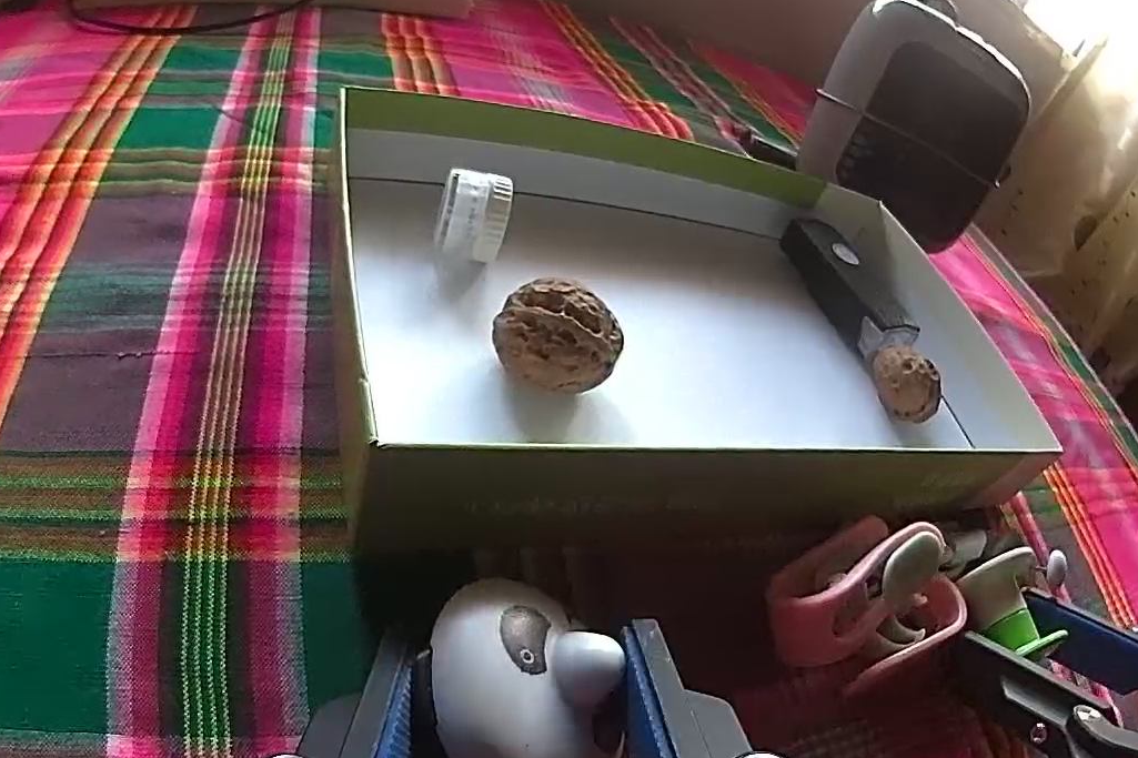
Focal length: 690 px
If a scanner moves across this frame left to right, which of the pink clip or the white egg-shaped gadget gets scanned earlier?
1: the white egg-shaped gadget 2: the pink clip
1
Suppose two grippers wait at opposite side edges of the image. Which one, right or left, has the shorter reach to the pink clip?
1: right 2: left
1
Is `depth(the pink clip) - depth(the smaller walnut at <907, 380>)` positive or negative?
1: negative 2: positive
1
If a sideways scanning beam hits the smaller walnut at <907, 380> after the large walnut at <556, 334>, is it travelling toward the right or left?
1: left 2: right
2
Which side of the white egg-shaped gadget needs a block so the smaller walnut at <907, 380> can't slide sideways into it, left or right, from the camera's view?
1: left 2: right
2
